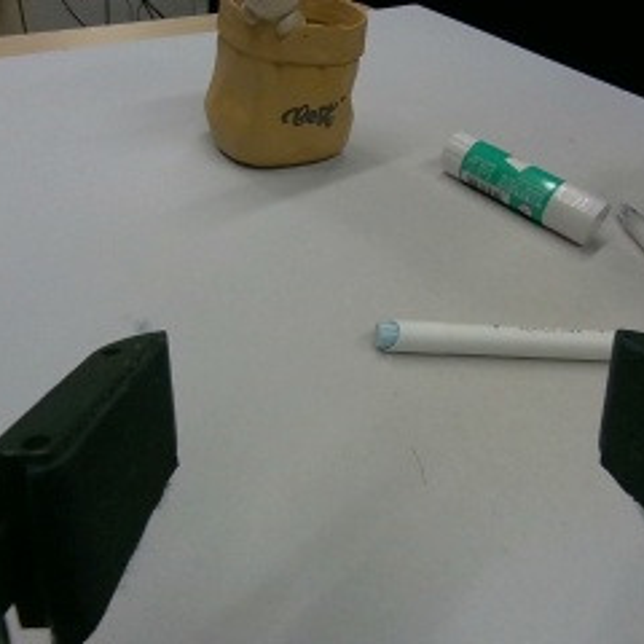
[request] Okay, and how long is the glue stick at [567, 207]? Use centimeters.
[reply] around 9.7 centimeters
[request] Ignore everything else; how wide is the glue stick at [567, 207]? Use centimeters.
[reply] around 2.4 centimeters
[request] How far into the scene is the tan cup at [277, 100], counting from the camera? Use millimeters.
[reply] around 299 millimeters
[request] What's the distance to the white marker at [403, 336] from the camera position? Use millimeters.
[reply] around 225 millimeters
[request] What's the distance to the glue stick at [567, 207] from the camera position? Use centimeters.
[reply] around 30.4 centimeters
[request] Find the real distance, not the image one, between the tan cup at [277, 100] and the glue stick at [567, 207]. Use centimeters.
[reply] around 16.1 centimeters
